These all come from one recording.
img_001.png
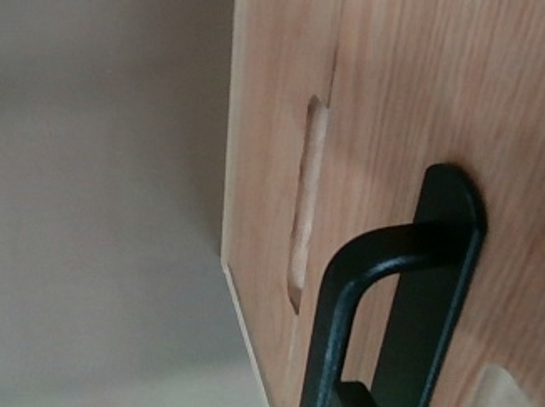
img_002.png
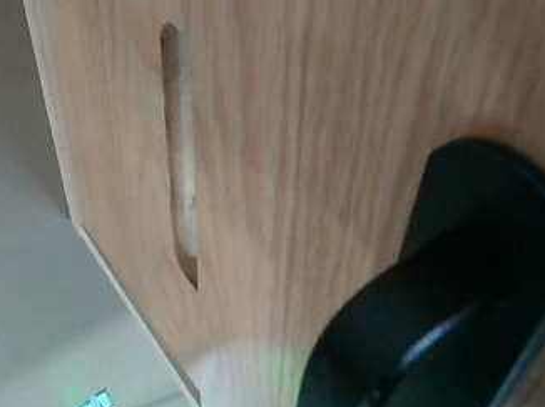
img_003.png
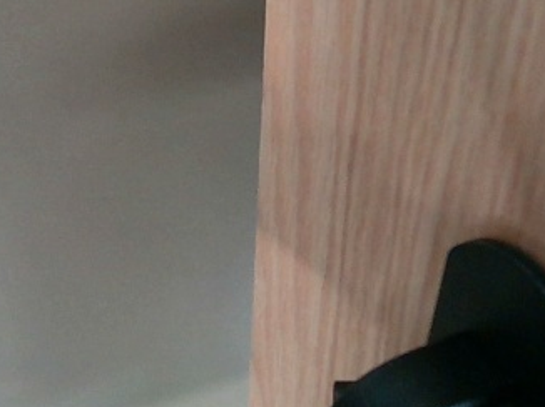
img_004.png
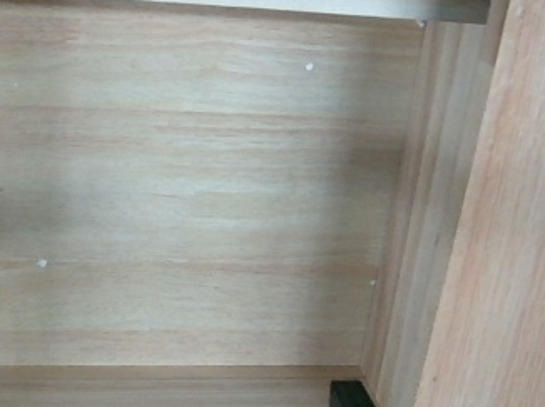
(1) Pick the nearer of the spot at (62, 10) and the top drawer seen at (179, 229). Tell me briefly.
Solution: The spot at (62, 10) is nearer the lens.
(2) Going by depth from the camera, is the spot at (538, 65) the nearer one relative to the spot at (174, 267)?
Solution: yep
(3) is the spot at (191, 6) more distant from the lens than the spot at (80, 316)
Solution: nope
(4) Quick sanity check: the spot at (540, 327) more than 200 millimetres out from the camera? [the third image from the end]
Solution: nope
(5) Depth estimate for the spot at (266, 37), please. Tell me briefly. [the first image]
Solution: Estimated at 354 millimetres.
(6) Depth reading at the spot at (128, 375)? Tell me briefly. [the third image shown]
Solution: Estimated at 465 millimetres.
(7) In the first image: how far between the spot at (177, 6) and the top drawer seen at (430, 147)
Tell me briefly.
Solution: Around 248 millimetres.
